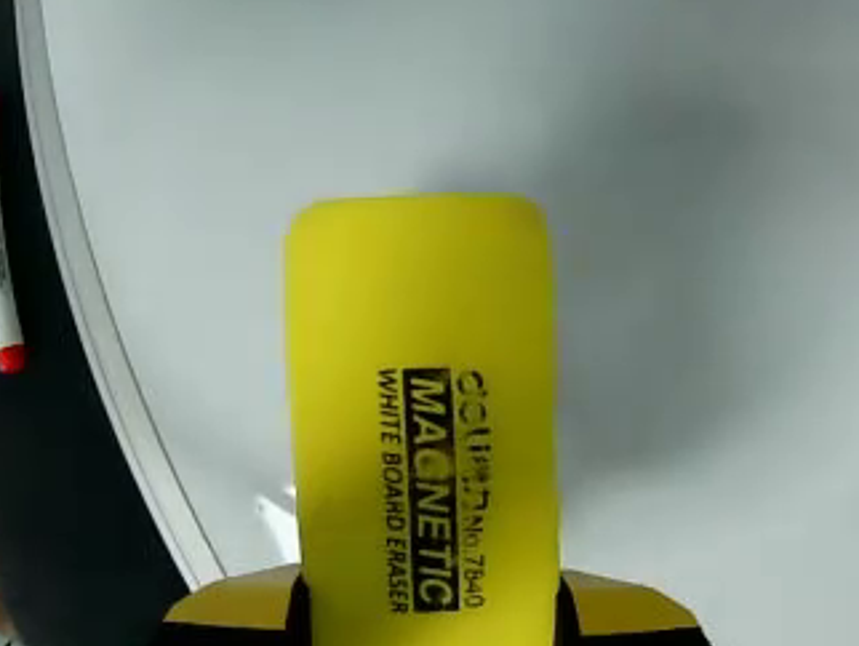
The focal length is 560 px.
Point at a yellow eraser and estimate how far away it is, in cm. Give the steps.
Location: (422, 294)
Edges: (298, 473), (554, 462)
Size in the image = √((554 - 298)² + (473 - 462)²) = 256 px
Real size ≈ 4.3 cm
Depth = focal length · real size / size in the image = 560 · 4.3 / 256 = 9.4 cm
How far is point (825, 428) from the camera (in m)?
0.161
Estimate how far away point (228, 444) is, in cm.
17.9
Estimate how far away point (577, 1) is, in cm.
17.3
